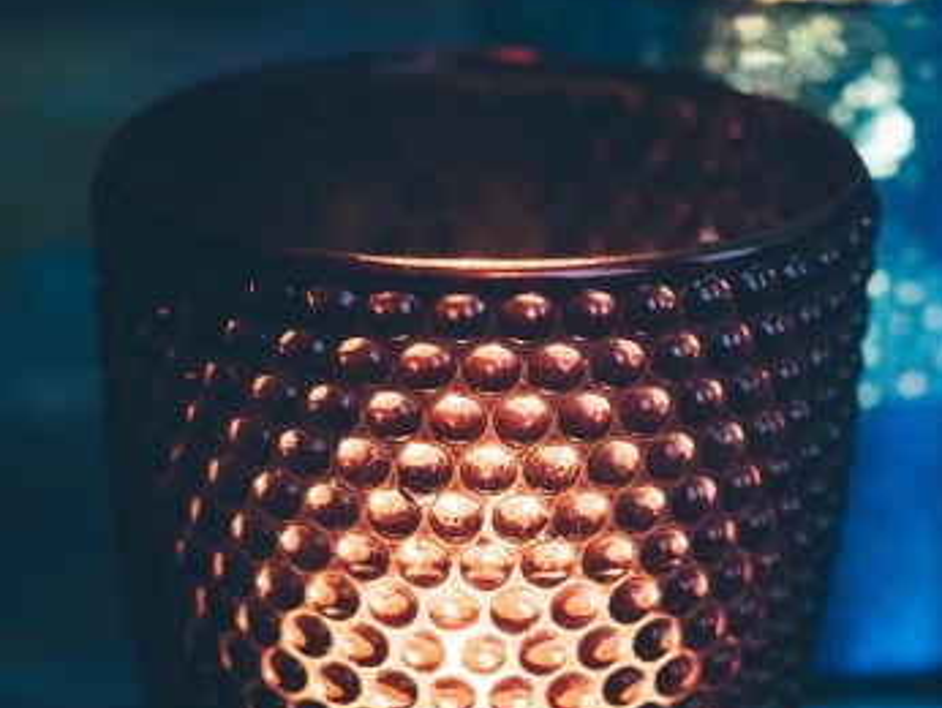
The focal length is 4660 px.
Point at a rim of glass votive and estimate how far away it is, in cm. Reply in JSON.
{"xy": [428, 66], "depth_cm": 52.4}
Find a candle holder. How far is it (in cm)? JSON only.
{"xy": [477, 486], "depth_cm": 46.1}
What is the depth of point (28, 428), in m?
0.65
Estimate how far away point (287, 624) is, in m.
0.47
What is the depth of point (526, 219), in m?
0.54
